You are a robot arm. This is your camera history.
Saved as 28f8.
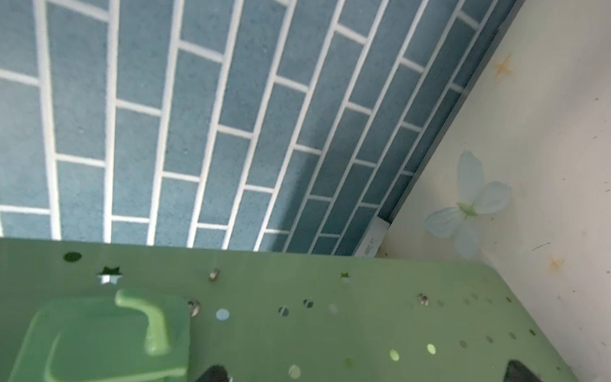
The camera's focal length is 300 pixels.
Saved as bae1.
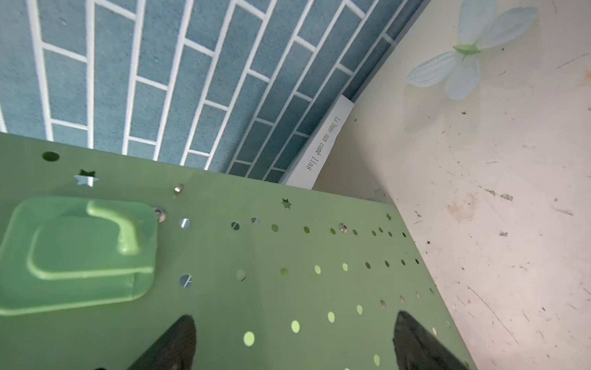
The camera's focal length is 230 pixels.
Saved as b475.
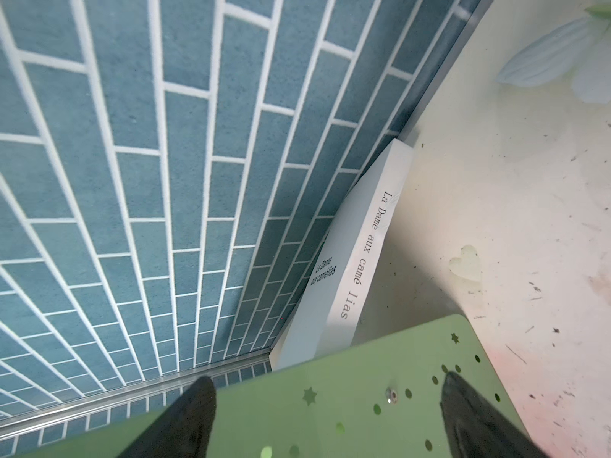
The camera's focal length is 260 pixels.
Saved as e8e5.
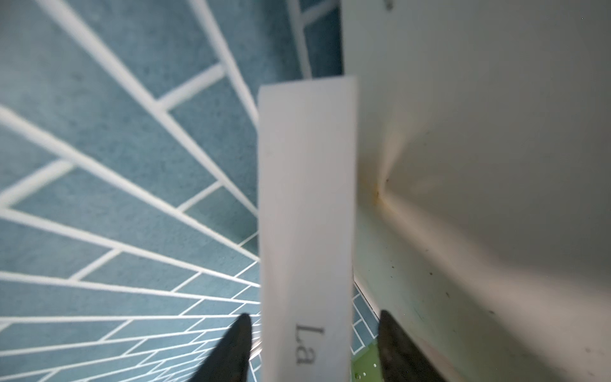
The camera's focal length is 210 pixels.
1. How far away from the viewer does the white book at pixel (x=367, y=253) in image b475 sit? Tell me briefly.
That's 8.9 inches.
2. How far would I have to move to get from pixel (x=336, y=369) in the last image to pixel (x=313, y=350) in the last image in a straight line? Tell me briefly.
Looks like 0.3 inches.
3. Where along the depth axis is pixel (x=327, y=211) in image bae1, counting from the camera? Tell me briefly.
Maybe 8.7 inches.
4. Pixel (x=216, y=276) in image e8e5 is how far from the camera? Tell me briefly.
About 10.2 inches from the camera.
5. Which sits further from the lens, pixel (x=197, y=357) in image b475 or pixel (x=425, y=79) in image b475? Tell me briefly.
Pixel (x=197, y=357) in image b475 lies farther out.
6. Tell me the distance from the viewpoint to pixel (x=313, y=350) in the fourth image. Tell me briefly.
Close to 2.7 inches.
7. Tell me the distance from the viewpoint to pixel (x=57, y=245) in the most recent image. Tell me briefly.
Pixel (x=57, y=245) in the most recent image sits about 4.9 inches away.
